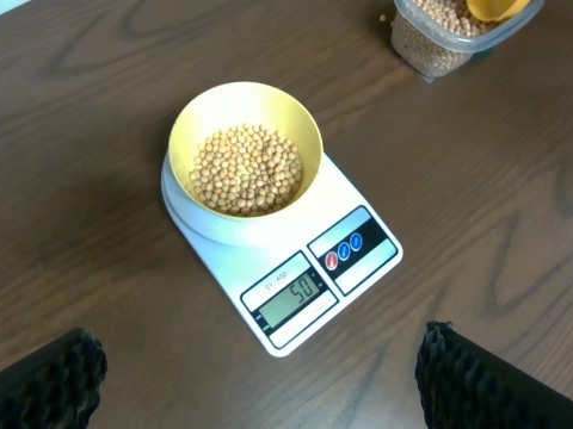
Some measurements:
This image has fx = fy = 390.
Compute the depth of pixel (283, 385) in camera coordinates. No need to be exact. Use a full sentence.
Pixel (283, 385) sits 32 cm from the camera.
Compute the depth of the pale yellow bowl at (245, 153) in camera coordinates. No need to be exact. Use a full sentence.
The pale yellow bowl at (245, 153) sits 34 cm from the camera.
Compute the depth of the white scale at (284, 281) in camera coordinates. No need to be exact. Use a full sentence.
The white scale at (284, 281) sits 33 cm from the camera.
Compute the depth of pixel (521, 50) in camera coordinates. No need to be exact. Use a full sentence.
Pixel (521, 50) sits 48 cm from the camera.
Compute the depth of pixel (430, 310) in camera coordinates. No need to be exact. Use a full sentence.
Pixel (430, 310) sits 36 cm from the camera.
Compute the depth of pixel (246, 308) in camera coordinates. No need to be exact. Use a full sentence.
Pixel (246, 308) sits 32 cm from the camera.
